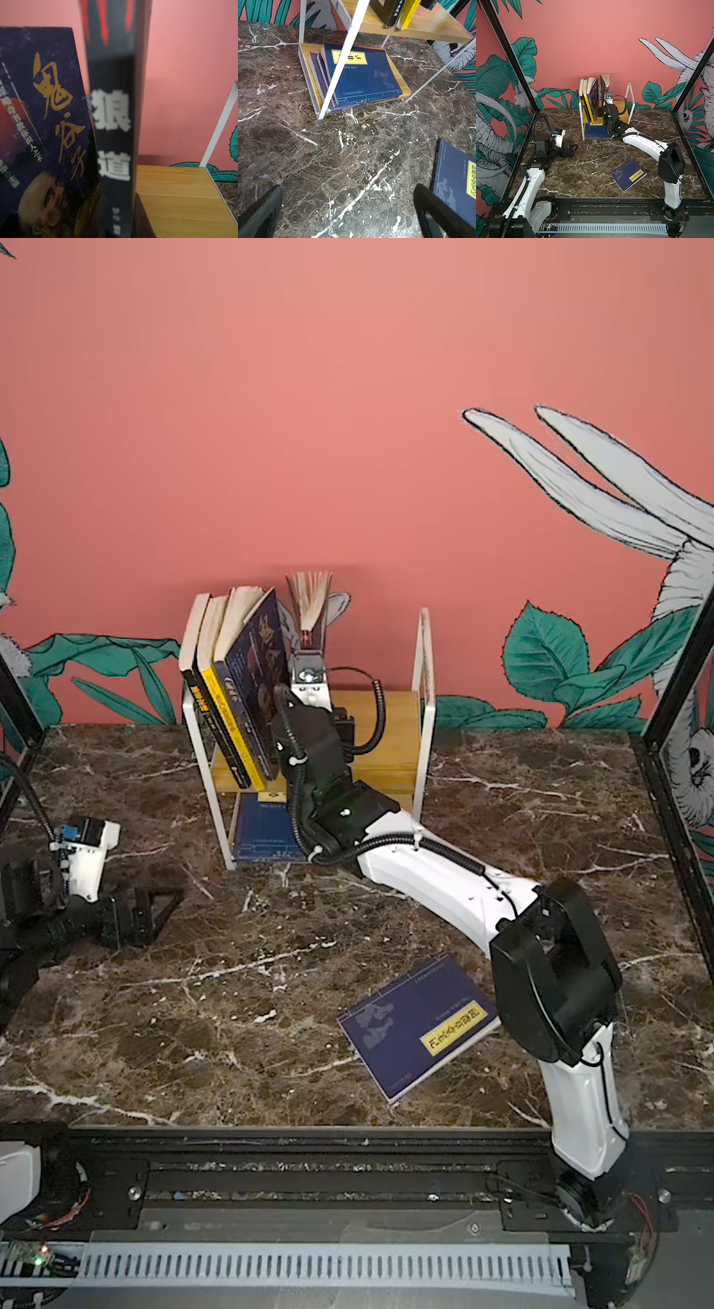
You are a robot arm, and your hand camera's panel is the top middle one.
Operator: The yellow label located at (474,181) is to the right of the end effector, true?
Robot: yes
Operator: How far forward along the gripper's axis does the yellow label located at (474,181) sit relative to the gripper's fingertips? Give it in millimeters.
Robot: Estimated 172 mm.
